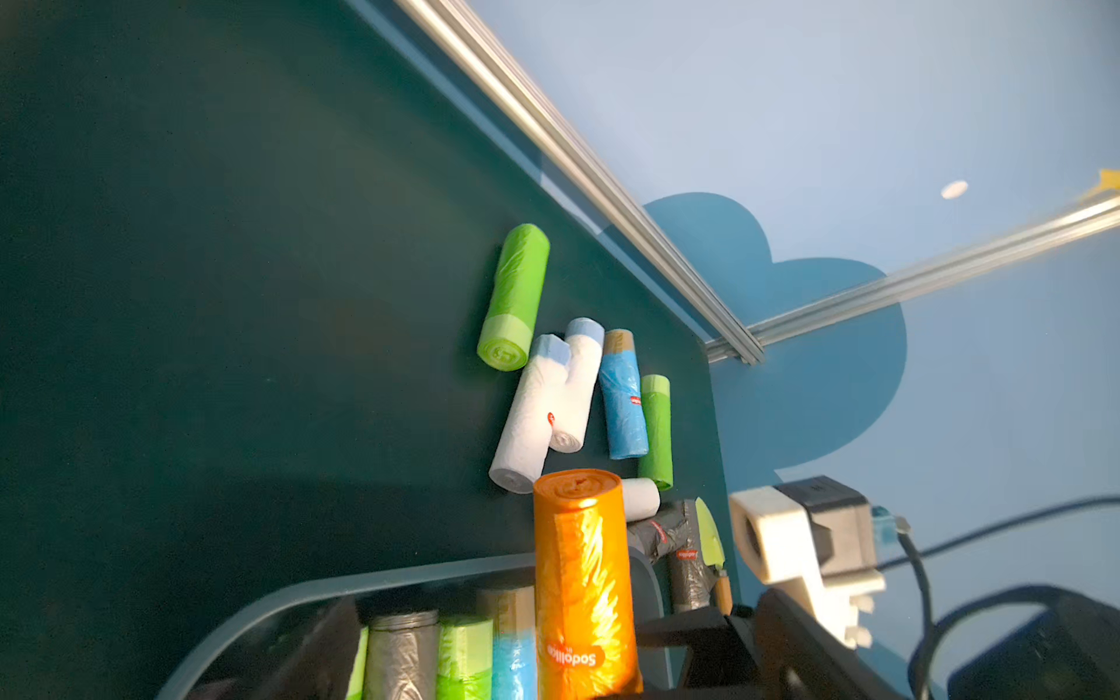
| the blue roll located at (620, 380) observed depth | 18 inches |
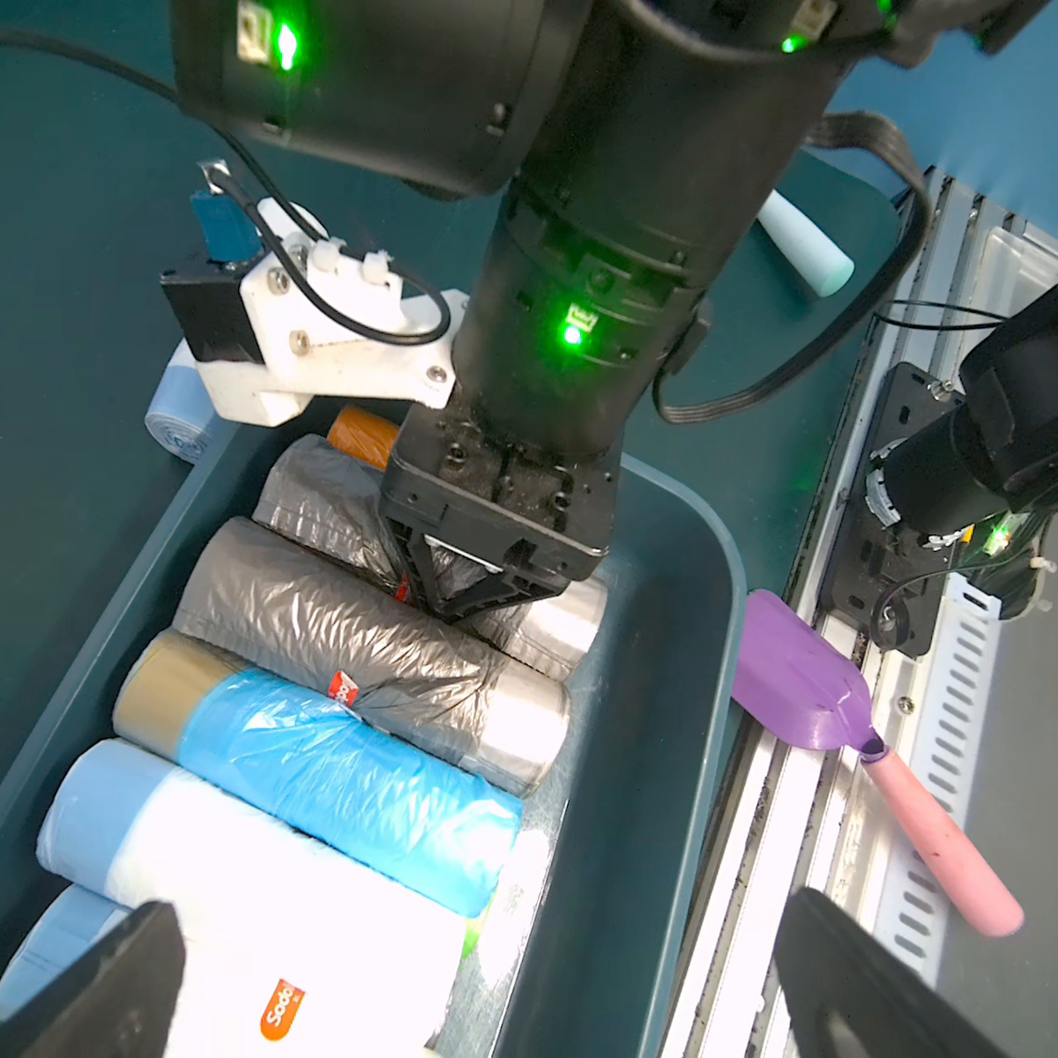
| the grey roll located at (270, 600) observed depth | 9 inches |
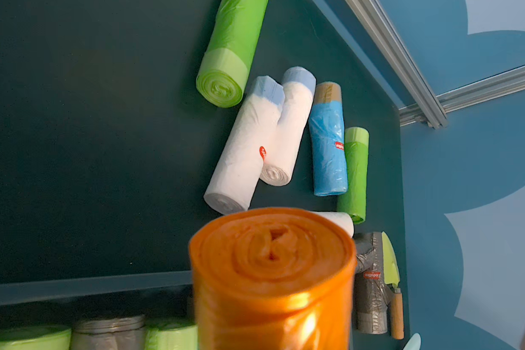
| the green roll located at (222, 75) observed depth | 10 inches |
